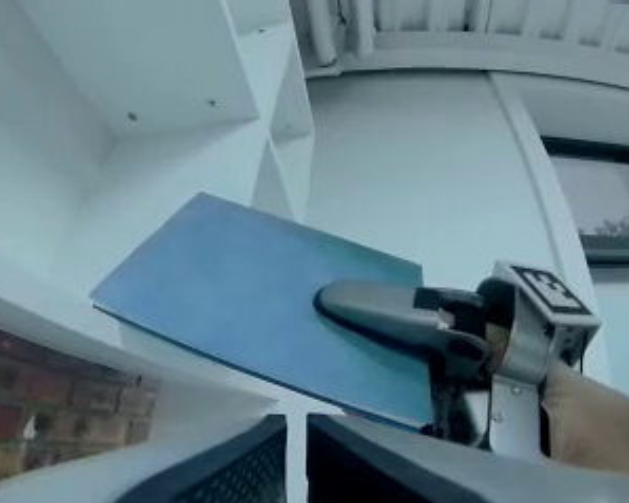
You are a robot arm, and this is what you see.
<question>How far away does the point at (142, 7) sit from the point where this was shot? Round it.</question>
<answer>roughly 10 in</answer>
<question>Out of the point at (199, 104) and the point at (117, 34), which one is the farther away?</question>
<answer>the point at (199, 104)</answer>
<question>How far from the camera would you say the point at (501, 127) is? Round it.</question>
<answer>roughly 47 in</answer>
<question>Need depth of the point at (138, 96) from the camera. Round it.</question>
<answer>roughly 15 in</answer>
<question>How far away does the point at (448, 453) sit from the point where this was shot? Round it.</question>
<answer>roughly 3 in</answer>
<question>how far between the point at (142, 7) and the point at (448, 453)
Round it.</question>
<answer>roughly 17 in</answer>
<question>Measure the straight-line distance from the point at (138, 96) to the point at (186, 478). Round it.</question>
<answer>roughly 18 in</answer>
